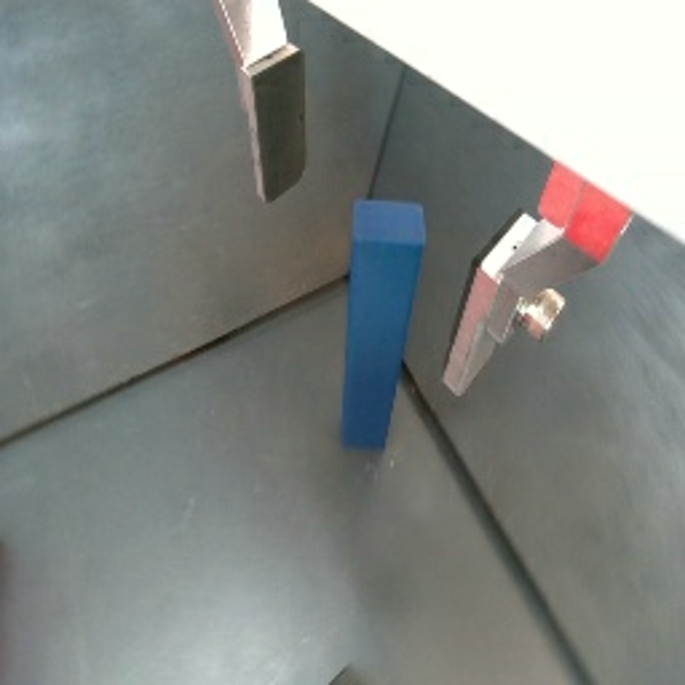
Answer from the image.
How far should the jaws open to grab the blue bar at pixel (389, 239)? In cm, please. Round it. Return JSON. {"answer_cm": 3}
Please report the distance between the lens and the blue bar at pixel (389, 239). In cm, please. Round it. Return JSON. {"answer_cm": 18}
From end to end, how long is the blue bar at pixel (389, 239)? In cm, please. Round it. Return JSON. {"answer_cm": 15}
